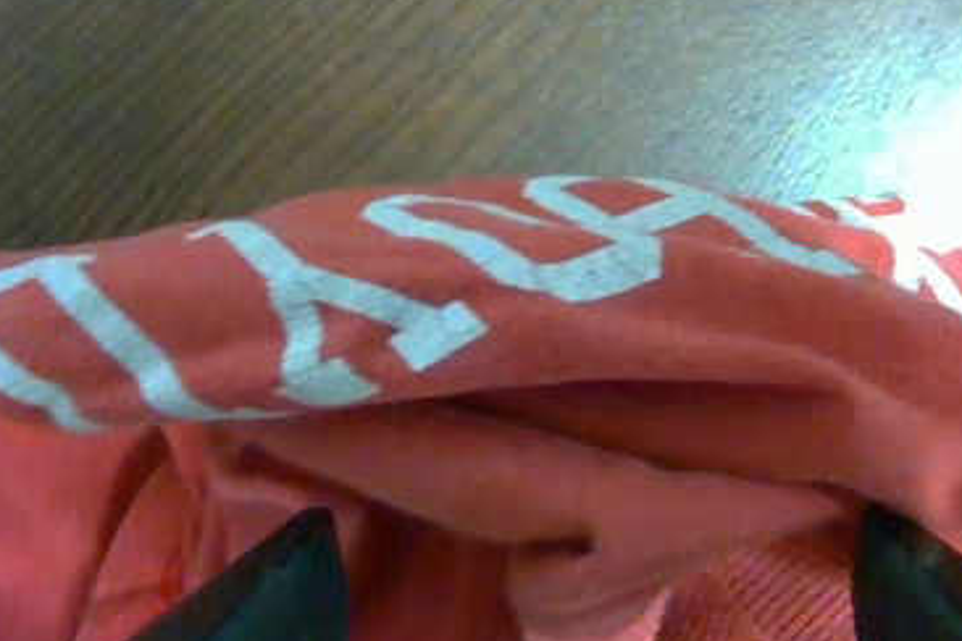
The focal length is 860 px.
How deep is the fabric located at 597,382 relative to the fingertips, in the gripper's pointing direction? [cm]
0.5 centimeters
Find how much the fabric located at 597,382 is above or below the end effector axis, per the wrist camera. [cm]
Up 1.9 centimeters
